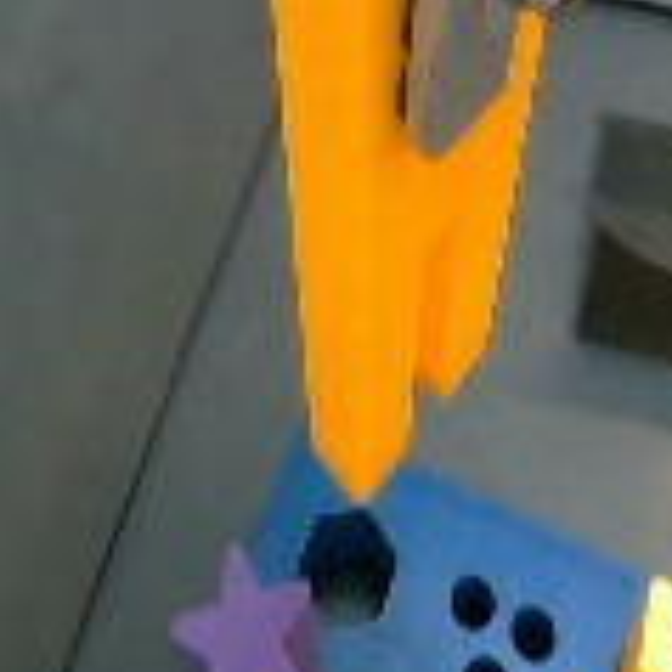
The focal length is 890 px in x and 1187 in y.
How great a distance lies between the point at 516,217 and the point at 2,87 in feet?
0.980

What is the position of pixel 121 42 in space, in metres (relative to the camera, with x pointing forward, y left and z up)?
(0.494, 0.122, 0.126)

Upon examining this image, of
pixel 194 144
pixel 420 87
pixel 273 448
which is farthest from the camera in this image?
pixel 194 144

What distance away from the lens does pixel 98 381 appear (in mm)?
454

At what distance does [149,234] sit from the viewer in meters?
0.489

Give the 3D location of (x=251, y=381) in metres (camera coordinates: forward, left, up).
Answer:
(0.493, 0.047, -0.018)

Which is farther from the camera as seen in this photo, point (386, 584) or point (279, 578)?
point (386, 584)

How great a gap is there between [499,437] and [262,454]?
125mm

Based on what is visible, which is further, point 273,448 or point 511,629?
point 273,448

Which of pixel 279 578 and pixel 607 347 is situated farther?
pixel 607 347

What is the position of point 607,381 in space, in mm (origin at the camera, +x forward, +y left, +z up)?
(486, -148, -18)

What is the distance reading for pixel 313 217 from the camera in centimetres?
15.8

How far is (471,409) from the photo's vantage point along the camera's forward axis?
481 millimetres

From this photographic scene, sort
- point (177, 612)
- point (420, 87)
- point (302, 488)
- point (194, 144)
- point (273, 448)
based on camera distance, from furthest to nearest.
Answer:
point (194, 144) > point (273, 448) > point (177, 612) > point (302, 488) > point (420, 87)

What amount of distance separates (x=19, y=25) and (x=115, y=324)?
5.01 inches

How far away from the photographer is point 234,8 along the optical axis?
0.561m

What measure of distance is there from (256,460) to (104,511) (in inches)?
3.12

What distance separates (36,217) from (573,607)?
0.288 metres

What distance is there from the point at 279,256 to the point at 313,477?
0.491 ft

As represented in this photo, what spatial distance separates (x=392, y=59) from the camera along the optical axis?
0.125 m

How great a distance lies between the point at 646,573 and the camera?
0.438 meters

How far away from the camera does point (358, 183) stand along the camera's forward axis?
0.456ft

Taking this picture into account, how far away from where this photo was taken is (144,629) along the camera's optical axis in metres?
0.434
